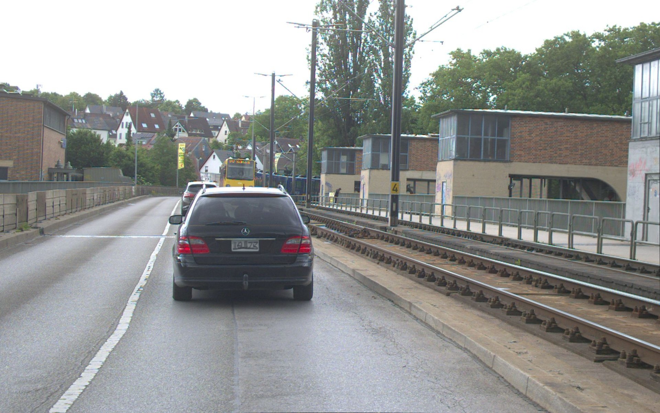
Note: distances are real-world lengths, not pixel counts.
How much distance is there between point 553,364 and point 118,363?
11.8ft

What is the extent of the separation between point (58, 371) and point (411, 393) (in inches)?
114

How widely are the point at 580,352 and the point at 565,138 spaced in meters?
49.9

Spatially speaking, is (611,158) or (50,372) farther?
(611,158)

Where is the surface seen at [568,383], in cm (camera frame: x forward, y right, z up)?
(836, 171, -128)

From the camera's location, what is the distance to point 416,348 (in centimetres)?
1115

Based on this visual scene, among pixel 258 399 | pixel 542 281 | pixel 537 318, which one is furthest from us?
pixel 542 281

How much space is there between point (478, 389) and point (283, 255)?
17.1 ft

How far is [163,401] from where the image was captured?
8332mm

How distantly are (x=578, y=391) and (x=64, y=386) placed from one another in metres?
3.74

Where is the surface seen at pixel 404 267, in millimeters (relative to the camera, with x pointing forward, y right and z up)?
(20129, 1308, -1098)

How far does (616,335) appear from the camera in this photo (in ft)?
38.5

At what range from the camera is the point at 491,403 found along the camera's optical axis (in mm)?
8319

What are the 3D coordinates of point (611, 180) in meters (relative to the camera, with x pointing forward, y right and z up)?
(61.04, 14.70, 1.13)

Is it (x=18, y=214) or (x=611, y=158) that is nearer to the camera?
(x=18, y=214)

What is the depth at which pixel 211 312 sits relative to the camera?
1398 cm

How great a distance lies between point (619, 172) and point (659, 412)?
53.0 meters

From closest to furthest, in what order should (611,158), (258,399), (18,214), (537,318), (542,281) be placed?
1. (258,399)
2. (537,318)
3. (542,281)
4. (18,214)
5. (611,158)

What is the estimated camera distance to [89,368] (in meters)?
9.55

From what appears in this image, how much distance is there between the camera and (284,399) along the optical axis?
8.43 m

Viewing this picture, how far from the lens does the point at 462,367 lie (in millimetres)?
9841

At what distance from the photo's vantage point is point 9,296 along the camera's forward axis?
15.2 metres

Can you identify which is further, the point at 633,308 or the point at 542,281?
the point at 542,281
